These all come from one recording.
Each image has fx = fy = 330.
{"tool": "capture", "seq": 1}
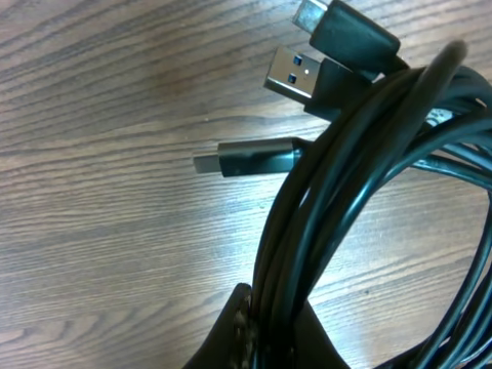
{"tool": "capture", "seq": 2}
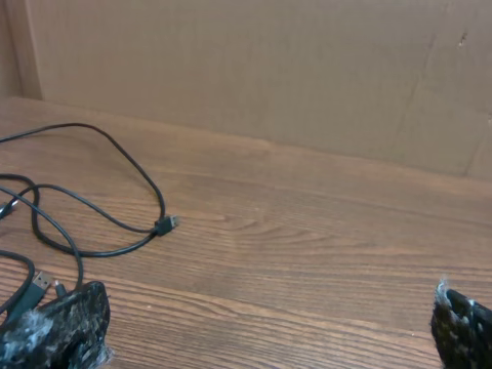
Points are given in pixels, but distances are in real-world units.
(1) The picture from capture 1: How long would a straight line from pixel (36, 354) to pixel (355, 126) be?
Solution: Pixel (36, 354) and pixel (355, 126) are 39.2 cm apart.
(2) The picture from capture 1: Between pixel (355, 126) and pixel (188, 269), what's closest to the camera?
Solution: In the comparison between pixel (355, 126) and pixel (188, 269), the closer to the camera is pixel (355, 126).
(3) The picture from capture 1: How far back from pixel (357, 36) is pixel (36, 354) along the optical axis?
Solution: Relative to pixel (357, 36), pixel (36, 354) is further back by 25.3 cm.
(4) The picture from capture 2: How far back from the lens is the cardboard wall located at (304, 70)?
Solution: The camera is separated from the cardboard wall located at (304, 70) by 55.7 cm.
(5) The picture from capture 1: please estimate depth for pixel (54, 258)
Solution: The distance between the lens and pixel (54, 258) is 28.2 cm.
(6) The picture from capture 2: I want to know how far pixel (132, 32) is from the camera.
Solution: The estimated depth of pixel (132, 32) from the camera is 57.8 cm.
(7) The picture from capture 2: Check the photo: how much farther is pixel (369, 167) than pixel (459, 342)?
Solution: The depth of pixel (369, 167) minus the depth of pixel (459, 342) comes out to 49.0 cm.
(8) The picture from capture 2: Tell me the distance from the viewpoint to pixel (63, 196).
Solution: Pixel (63, 196) lies at roughly 41.1 cm from the camera.
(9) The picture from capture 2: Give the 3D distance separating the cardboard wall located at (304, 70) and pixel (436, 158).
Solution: The 3D distance between the cardboard wall located at (304, 70) and pixel (436, 158) comes to 29.0 cm.
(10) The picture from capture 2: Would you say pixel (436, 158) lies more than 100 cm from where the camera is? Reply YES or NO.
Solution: NO
